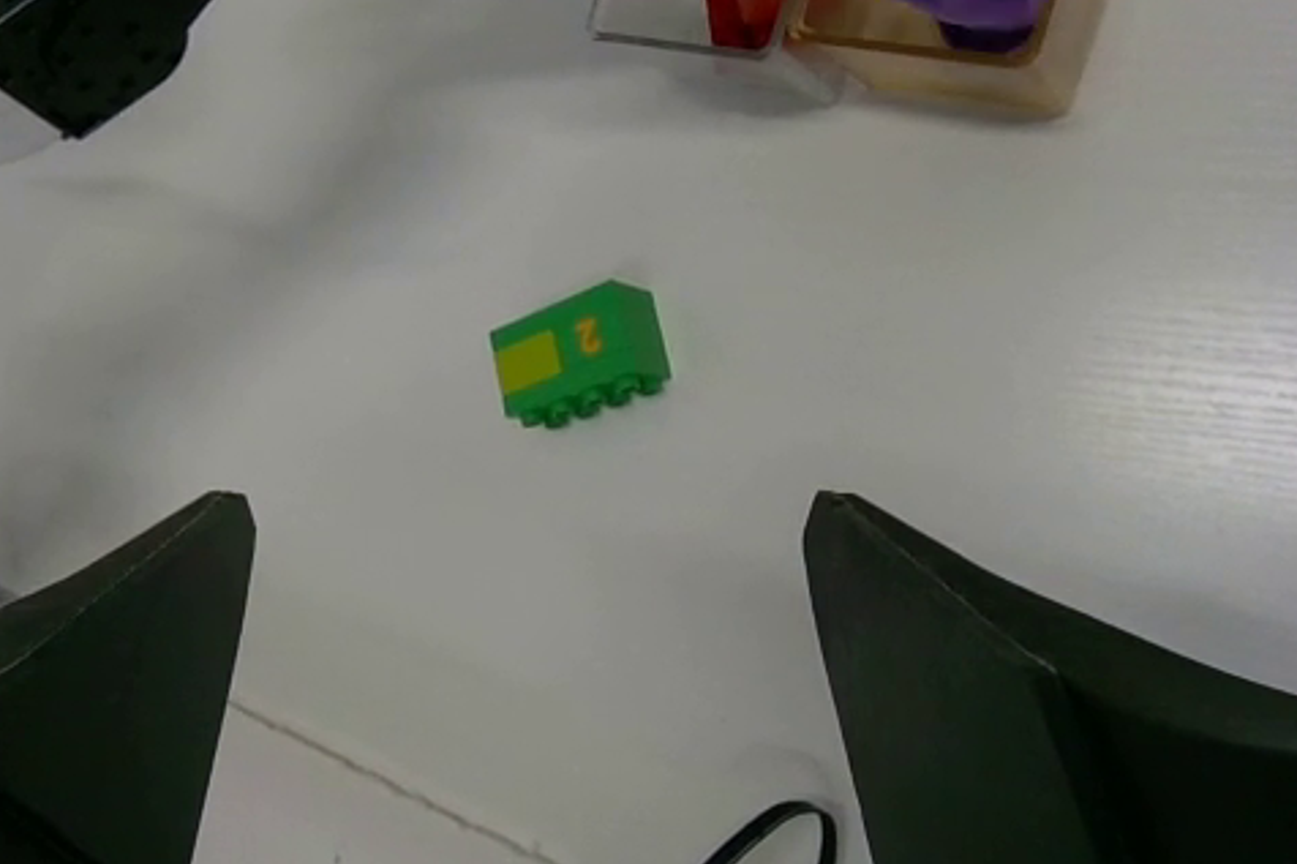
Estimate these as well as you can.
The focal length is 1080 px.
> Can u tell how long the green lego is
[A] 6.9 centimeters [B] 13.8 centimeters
A
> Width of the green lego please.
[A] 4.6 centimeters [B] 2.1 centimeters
A
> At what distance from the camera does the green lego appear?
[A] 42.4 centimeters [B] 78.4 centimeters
A
